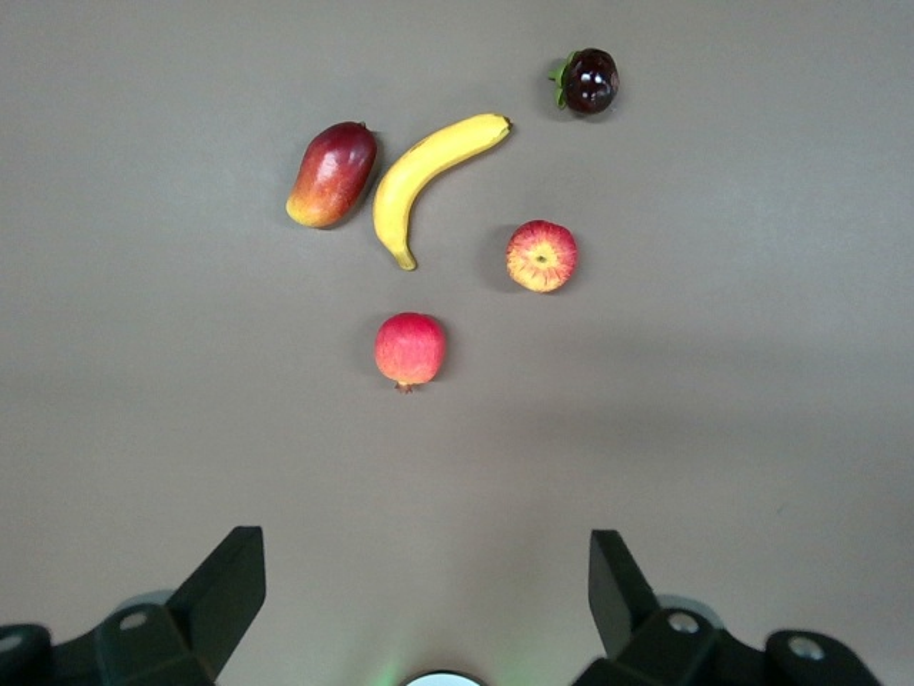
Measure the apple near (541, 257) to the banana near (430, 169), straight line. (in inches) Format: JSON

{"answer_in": 5.9}

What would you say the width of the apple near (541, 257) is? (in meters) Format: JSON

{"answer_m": 0.073}

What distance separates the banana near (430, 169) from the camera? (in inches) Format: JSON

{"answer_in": 22.7}

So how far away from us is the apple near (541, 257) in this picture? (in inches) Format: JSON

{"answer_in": 22.1}

